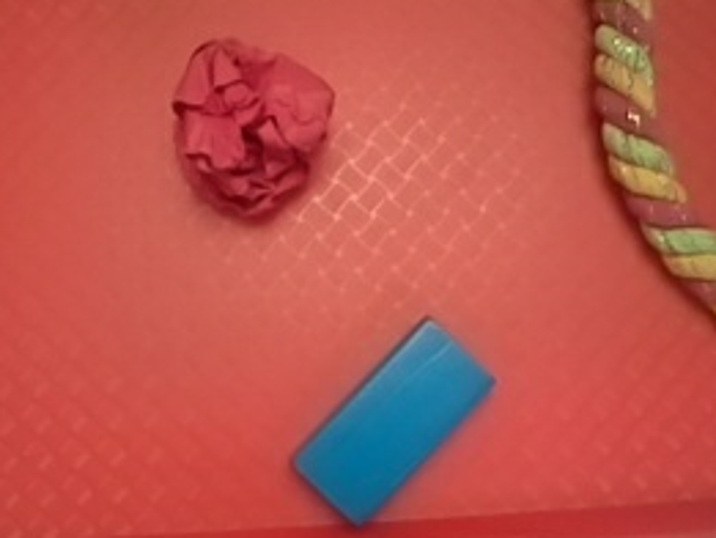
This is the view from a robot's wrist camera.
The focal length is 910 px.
Question: The point at (256, 363): more than 40 cm from the lens or not? Return a boolean.
Answer: False

Question: Please tell me the depth of the point at (418, 333) as seen from the camera. Measure in centimeters. Tell me briefly.
Answer: Close to 28.0 cm.

Question: distance from camera to the point at (64, 264)? Measure in centimeters. Tell me briefly.
Answer: 29.1 cm or so.

Question: Let me know the depth of the point at (141, 144). Measure in centimeters. Tell me briefly.
Answer: Close to 29.7 cm.

Question: what is distance of the point at (80, 424) to the camera
Measure in centimeters. Tell me briefly.
Answer: Depth: 28.4 cm.

